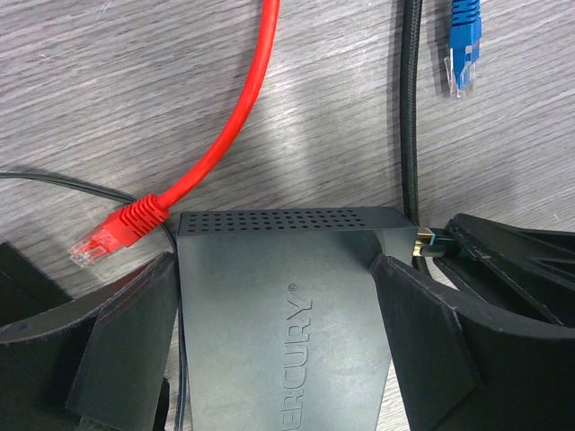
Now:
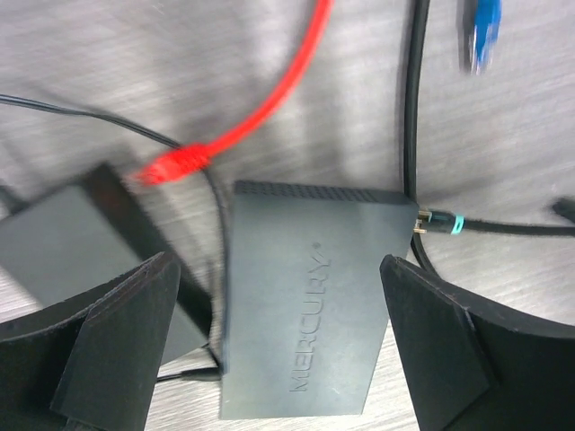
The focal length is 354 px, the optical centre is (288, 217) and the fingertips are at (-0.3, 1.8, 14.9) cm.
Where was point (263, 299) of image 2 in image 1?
[232, 357]
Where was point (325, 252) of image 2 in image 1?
[305, 294]
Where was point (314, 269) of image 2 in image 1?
[293, 315]
